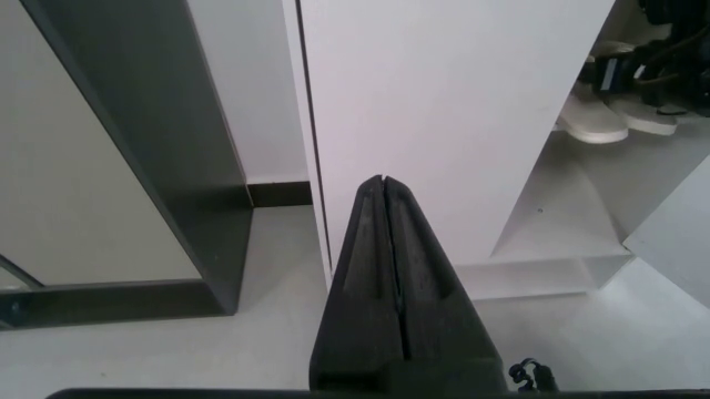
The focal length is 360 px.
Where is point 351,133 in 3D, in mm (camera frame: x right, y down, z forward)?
(-3, -74, 378)

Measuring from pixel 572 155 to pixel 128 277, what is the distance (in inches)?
32.69

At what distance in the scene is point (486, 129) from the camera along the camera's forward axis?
38.6cm

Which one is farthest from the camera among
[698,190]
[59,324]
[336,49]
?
[59,324]

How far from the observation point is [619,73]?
0.455m

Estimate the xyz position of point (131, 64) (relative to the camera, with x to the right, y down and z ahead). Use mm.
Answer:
(-240, -152, 389)

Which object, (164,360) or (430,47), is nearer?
(430,47)

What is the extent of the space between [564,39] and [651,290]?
0.655m

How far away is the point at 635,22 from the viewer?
0.551 meters

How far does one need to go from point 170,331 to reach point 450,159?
596 mm

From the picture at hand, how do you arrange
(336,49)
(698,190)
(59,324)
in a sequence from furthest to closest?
1. (59,324)
2. (698,190)
3. (336,49)

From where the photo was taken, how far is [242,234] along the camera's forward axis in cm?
76.4

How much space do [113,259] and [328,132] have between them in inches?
15.34

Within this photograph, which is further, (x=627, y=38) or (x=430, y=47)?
(x=627, y=38)

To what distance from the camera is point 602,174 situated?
644 mm

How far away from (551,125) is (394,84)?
0.185 meters

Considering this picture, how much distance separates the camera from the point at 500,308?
0.699 metres

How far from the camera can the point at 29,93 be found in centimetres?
32.3

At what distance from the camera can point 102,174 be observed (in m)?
0.402

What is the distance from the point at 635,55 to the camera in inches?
17.54

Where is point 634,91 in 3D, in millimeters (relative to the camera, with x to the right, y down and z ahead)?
(360, -146, 462)

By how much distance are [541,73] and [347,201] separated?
0.820 feet

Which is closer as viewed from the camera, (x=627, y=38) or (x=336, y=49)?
(x=336, y=49)
